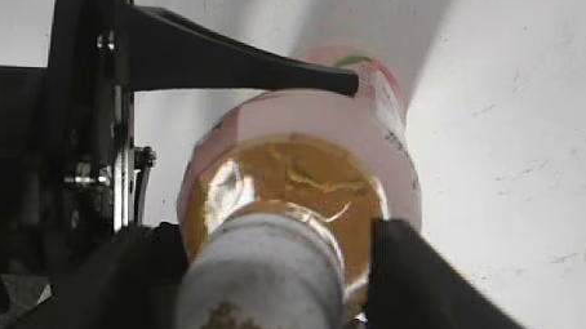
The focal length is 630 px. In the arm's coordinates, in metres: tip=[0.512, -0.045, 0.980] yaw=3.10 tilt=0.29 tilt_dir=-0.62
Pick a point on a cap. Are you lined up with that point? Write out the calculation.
Cap: at (262, 316)
Spot straight below the gripper: (261, 269)
Gap right in the image: about 0.005 m
Gap up in the image: about 0.001 m
Image right, in the arm's axes = (cos(yaw), sin(yaw)) = (cos(3.10), sin(3.10)) = (-0.999, 0.042)
Image up, in the arm's axes = (-sin(yaw), cos(yaw)) = (-0.042, -0.999)
Move = gap right * image right + gap up * image up = 0.005 * (-0.999, 0.042) + 0.001 * (-0.042, -0.999) = (-0.005, -0.001) m
Target = tip + move = (0.512, -0.045) + (-0.005, -0.001) = (0.507, -0.046) m
Length of the move = sqrt((-0.005)^2 + (-0.001)^2) = 0.005 m
Lined up (within 0.02 m)? 0.005 < 0.02, so yes
